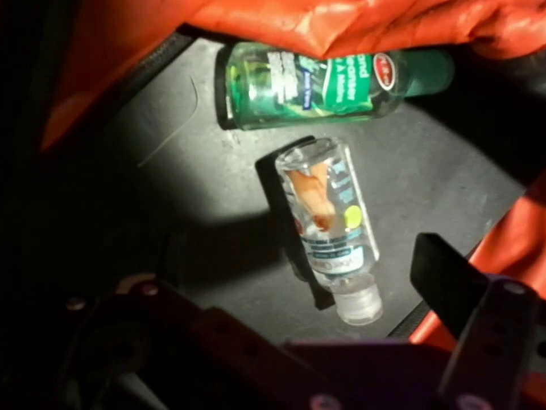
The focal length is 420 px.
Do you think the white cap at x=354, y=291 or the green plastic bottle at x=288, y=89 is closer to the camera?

The green plastic bottle.

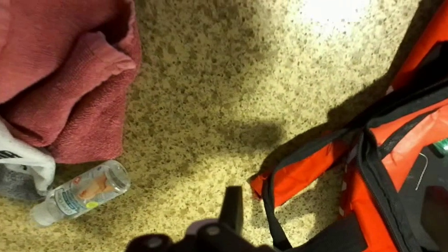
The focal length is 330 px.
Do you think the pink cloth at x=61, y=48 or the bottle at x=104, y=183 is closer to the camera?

The pink cloth.

